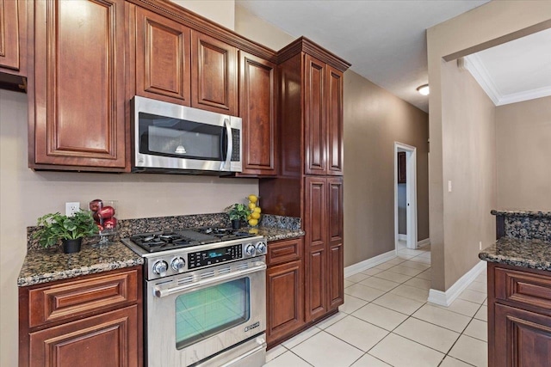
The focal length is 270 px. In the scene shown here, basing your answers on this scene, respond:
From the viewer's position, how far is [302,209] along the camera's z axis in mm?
2348

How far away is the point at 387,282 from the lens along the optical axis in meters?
3.67

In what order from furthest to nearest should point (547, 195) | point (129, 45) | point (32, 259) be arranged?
point (547, 195), point (129, 45), point (32, 259)

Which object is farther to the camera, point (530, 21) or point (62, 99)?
point (530, 21)

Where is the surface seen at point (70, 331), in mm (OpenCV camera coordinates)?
(-972, 701, 1274)

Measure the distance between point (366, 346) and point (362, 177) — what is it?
8.47ft

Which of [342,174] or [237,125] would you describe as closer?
[237,125]

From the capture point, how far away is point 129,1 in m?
1.76

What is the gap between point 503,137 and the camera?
5.45 m

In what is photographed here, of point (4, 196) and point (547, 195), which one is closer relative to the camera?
point (4, 196)

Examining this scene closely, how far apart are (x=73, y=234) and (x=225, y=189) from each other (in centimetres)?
129

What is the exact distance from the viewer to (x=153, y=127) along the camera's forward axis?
1786 millimetres

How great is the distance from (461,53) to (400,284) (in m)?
2.84

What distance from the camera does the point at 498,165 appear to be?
549 cm

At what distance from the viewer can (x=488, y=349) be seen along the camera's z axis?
1470 mm

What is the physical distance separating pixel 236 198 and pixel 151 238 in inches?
38.4

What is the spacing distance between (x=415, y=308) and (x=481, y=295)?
3.53 ft

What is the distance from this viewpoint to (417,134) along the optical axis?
5695mm

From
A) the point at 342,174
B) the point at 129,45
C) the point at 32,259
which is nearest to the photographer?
the point at 32,259

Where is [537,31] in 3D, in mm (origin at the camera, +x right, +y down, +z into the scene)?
(2380, -1384, 2443)

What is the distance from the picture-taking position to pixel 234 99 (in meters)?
2.28

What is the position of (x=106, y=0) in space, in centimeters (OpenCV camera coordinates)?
(-105, -114, 168)

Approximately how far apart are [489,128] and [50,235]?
6.49m
